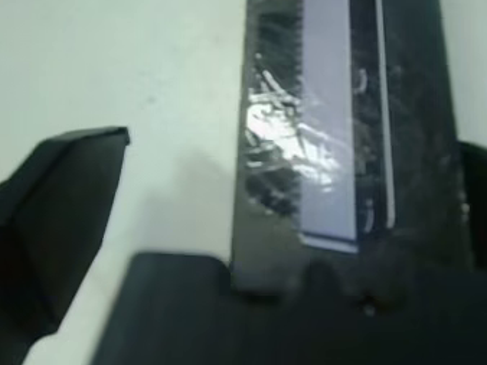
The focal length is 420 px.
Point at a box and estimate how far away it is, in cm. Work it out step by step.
Location: (350, 188)
Opposite edges: (241, 121), (451, 108)
Size in pixels = sqrt((451 - 241)^2 + (121 - 108)^2) = 210 px
Actual size: about 4.9 cm
Distance = focal length * actual size / size in pixels = 420 * 4.9 / 210 = 9.8 cm
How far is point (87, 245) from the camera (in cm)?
8.9
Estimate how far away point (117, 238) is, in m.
0.129
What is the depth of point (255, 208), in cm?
9.1
